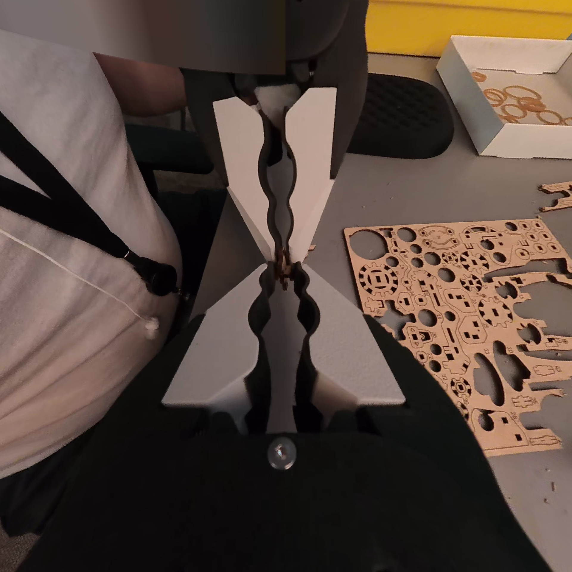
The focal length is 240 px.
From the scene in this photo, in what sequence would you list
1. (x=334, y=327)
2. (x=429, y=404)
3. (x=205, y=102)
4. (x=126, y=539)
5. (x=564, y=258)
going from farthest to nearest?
1. (x=564, y=258)
2. (x=205, y=102)
3. (x=334, y=327)
4. (x=429, y=404)
5. (x=126, y=539)

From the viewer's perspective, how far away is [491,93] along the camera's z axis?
305 millimetres

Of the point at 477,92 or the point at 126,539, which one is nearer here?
the point at 126,539

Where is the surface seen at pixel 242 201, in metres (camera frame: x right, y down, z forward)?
(-0.025, -0.049, 0.139)

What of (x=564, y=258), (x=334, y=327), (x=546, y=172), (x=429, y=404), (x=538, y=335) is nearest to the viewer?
(x=429, y=404)

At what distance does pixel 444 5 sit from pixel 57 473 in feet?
2.188

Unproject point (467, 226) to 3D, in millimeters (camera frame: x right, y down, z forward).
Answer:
(158, -51, 208)

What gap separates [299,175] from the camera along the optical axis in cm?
13.0

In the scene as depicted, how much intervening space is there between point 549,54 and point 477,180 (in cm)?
26.2

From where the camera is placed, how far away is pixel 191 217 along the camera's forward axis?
1.239 ft

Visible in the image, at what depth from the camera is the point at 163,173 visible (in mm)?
1224

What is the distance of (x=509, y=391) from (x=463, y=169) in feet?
0.692

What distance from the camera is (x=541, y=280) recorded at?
185 millimetres

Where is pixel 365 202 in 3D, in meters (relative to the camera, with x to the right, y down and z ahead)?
(0.074, -0.078, 0.222)

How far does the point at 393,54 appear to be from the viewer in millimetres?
350

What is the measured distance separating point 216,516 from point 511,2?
0.537 m

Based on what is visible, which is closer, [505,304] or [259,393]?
[259,393]

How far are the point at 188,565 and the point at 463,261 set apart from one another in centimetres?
23.3

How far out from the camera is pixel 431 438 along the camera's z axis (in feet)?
0.184

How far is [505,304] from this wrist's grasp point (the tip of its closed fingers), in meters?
0.166

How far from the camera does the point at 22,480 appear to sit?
0.219m

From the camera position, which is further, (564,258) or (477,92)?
(477,92)

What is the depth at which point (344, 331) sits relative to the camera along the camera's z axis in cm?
8.6

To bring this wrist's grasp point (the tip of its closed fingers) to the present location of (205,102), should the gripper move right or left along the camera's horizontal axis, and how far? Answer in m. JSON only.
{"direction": "left", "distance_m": 0.040}

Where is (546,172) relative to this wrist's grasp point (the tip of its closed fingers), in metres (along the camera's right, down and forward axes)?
(0.270, -0.104, 0.093)

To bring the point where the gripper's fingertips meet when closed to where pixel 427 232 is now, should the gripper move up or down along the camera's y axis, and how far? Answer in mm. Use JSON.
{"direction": "up", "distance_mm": 32}
